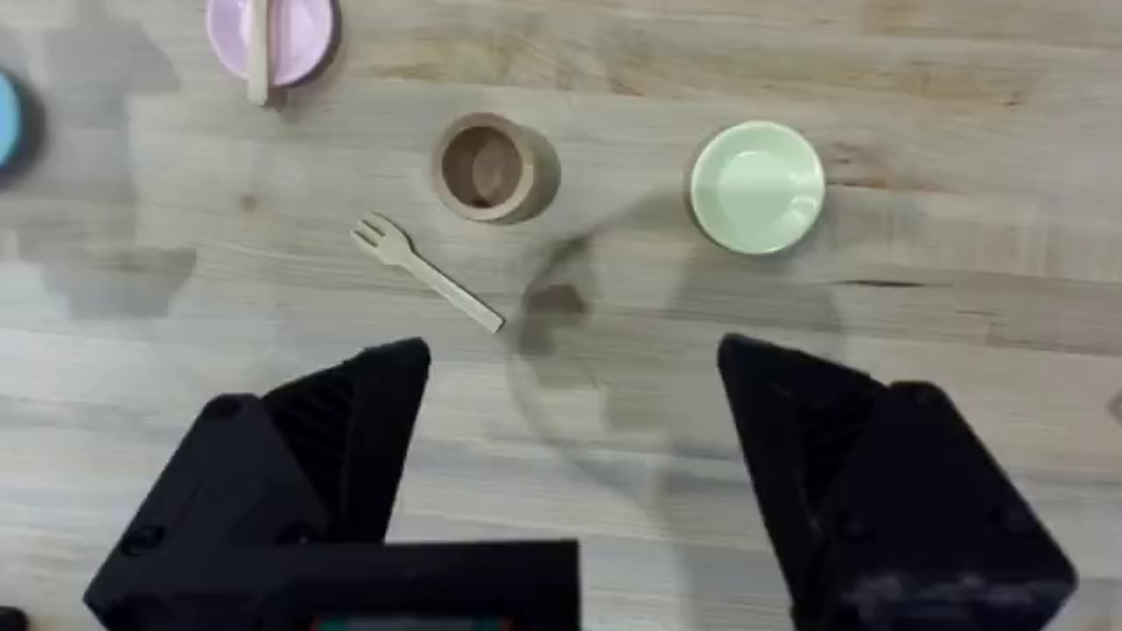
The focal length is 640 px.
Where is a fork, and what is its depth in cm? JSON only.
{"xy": [426, 276], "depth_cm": 41.2}
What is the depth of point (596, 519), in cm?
42.3
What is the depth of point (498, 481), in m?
0.424
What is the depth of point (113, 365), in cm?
43.1
